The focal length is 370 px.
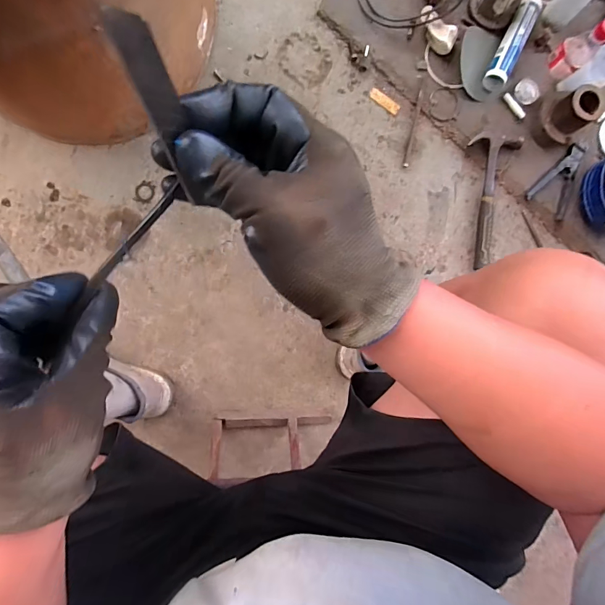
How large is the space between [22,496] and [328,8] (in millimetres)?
1111

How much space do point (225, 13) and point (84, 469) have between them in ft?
3.35

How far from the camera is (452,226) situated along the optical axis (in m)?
0.94

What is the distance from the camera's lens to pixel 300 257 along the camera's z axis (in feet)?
0.63

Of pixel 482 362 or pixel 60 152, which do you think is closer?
pixel 482 362

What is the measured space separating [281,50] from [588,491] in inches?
39.68

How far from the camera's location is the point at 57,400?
21.4 centimetres

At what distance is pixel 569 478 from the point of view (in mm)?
225

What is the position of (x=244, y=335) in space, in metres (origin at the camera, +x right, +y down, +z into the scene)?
(-0.133, 0.076, 0.852)

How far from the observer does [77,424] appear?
0.731 ft

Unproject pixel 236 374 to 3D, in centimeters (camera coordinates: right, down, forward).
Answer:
(-15.1, 16.4, 84.7)

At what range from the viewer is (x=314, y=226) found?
7.41 inches

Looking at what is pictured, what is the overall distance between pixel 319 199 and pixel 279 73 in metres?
0.86

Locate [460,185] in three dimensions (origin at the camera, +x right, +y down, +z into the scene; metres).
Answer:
(0.394, -0.291, 0.942)

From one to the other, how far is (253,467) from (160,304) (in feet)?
1.38

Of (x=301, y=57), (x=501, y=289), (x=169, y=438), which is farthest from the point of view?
(x=301, y=57)

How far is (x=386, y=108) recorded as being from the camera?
92.7 centimetres

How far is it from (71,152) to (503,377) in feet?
3.14

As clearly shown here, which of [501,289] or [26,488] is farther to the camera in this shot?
[501,289]

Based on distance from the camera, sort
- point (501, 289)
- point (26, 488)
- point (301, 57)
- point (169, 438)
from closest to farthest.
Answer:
1. point (26, 488)
2. point (501, 289)
3. point (169, 438)
4. point (301, 57)

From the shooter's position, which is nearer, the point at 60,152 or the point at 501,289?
the point at 501,289

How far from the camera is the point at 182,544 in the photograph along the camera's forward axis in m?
0.38

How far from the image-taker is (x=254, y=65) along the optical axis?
889 millimetres
